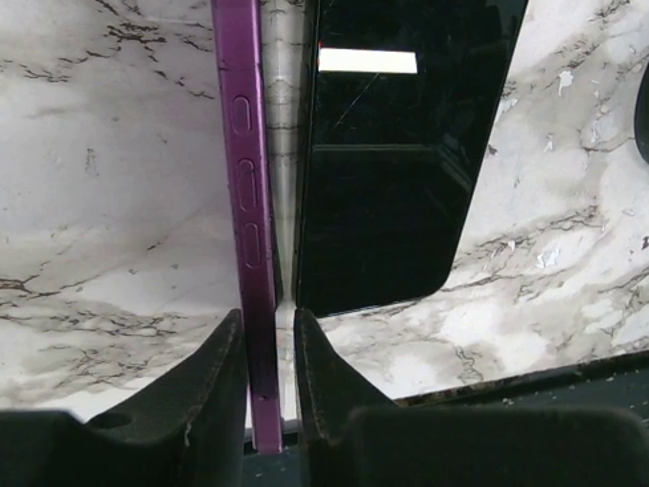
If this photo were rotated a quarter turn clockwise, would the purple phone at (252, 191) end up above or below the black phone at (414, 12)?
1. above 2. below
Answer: 1. above
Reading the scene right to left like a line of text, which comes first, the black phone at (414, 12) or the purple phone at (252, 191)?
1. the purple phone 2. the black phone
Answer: 2. the black phone
